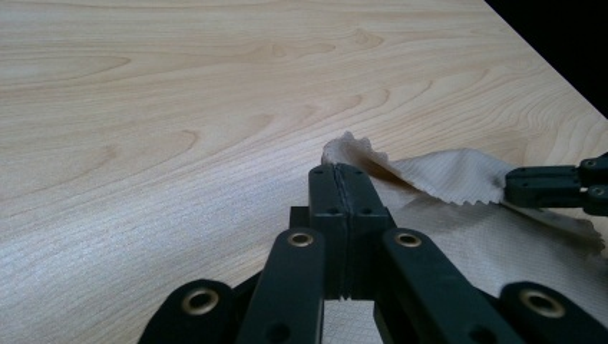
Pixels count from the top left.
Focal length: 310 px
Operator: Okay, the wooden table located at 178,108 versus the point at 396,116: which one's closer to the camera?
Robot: The wooden table located at 178,108 is closer.
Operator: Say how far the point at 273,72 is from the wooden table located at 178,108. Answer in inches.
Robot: That's roughly 3.0 inches.
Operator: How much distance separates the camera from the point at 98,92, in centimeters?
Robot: It's roughly 17.1 centimeters from the lens.
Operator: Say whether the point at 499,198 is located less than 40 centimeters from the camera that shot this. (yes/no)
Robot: yes
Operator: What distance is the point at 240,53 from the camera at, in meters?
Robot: Estimated at 0.227 meters.
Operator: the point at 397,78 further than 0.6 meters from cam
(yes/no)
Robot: no
